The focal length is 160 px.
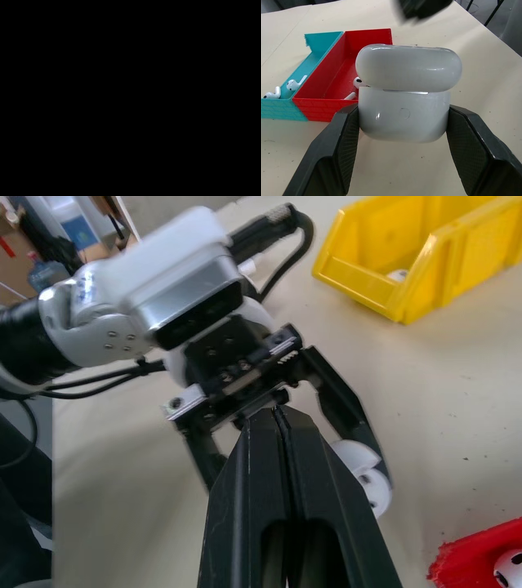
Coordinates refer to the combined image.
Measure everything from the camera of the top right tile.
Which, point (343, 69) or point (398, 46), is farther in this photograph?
point (343, 69)

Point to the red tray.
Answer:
(358, 81)

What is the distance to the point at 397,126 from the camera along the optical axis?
0.085 metres

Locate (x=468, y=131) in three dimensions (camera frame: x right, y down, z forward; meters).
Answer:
(0.034, 0.014, 0.070)

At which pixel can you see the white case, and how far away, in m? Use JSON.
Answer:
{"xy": [407, 98], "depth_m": 0.083}

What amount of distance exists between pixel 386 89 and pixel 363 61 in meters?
0.018

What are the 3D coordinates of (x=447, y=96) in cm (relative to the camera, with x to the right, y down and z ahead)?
(3.1, -0.1, 8.9)

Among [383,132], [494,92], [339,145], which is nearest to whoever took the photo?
[339,145]

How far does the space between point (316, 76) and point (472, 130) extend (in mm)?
237

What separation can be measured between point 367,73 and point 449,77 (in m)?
0.040

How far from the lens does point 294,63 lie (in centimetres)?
36.3

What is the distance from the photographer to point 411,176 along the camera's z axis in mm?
140

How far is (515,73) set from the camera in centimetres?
25.6

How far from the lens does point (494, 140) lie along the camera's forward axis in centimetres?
6.2

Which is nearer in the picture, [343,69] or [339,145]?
[339,145]

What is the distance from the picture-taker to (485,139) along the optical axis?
0.204ft

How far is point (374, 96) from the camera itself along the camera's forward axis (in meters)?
0.086

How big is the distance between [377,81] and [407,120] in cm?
2.5

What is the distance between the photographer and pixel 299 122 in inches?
8.63

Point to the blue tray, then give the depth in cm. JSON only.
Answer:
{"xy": [295, 82], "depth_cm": 27.1}
